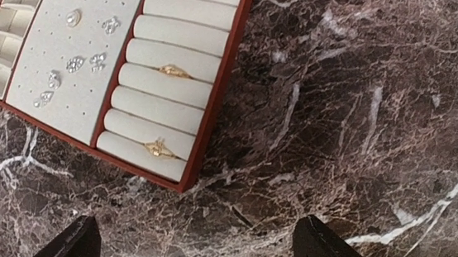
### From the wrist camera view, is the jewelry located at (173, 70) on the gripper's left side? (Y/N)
Y

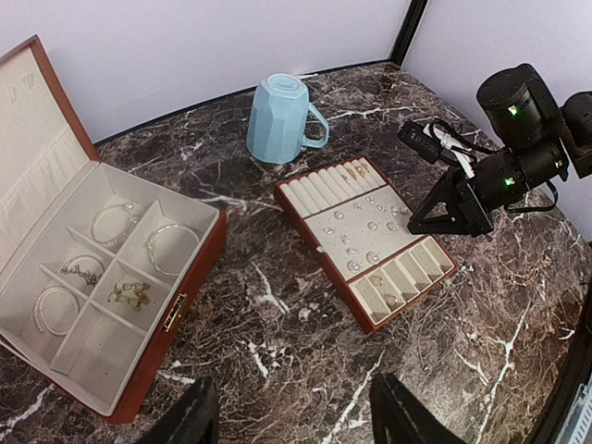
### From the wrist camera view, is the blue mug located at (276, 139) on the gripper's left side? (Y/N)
Y

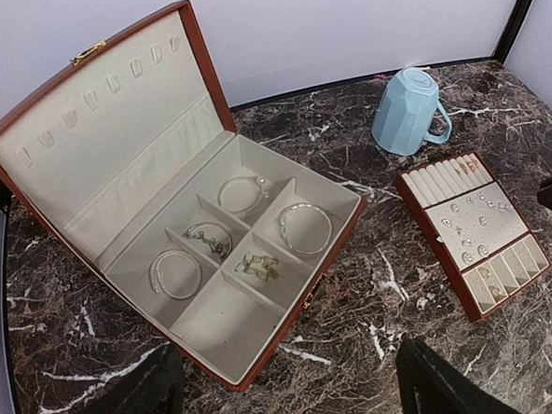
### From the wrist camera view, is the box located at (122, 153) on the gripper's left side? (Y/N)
Y

